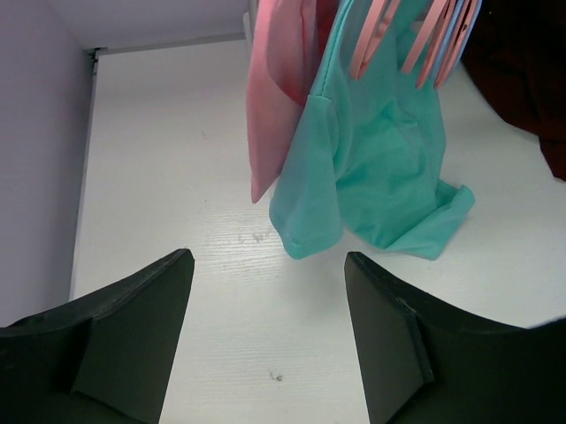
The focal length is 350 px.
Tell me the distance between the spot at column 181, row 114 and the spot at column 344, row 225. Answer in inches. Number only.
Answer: 13.0
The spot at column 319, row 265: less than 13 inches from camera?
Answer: No.
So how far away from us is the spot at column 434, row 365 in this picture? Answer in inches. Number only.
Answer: 2.5
